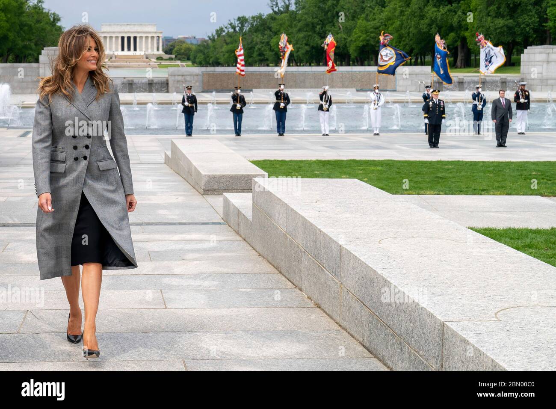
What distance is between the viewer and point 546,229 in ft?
28.9

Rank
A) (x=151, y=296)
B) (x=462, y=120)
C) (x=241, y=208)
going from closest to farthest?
(x=151, y=296) → (x=241, y=208) → (x=462, y=120)

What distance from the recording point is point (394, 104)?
4562cm

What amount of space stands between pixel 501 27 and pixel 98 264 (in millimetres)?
74791

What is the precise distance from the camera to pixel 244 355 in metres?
4.70

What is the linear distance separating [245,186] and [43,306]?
5717 mm

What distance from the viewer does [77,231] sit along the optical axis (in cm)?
452

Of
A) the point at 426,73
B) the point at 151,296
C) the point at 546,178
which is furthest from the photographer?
the point at 426,73

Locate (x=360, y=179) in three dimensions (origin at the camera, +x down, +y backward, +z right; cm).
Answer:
(-42, -1333, 140)

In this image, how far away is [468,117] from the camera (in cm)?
3703

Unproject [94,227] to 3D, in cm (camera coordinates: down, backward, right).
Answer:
(13, -451, -105)

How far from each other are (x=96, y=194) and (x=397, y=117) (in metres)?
33.6

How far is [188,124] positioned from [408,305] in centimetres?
2166

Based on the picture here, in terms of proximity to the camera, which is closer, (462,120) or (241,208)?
(241,208)

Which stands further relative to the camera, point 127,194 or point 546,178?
point 546,178

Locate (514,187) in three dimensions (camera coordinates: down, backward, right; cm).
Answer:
(-27, -1255, 377)

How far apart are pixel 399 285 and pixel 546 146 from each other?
18007mm

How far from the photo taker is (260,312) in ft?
18.8

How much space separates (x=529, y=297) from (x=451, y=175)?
33.9 feet

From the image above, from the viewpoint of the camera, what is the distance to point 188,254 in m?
7.81

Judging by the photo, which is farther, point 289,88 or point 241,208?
point 289,88

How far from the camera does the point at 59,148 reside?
4.52 m

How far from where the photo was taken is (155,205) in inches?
431
